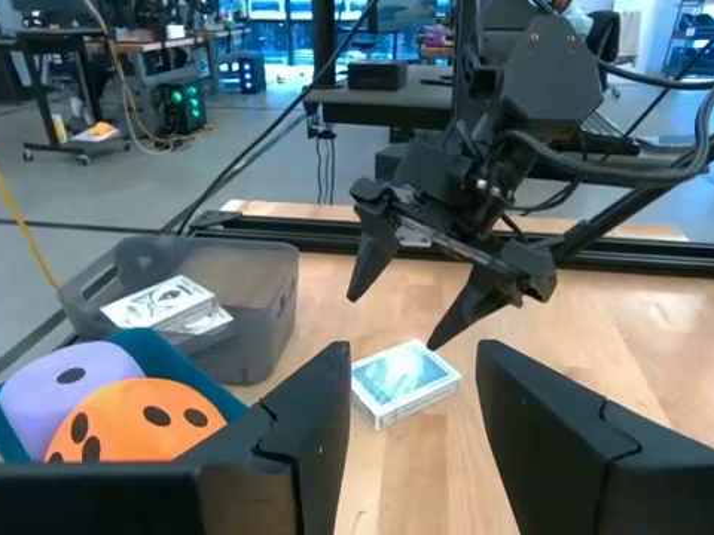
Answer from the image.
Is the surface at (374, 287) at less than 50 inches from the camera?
Yep

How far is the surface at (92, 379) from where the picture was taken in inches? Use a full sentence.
Looking through the camera, the surface at (92, 379) is about 12.9 inches away.

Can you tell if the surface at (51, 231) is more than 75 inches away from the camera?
Yep

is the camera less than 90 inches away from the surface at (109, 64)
Nope

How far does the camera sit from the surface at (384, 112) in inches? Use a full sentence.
The surface at (384, 112) is at a depth of 39.0 inches.

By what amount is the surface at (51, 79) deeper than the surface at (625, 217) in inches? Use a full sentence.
With the surface at (625, 217) set to zero depth, the surface at (51, 79) sits at 138.4 inches.

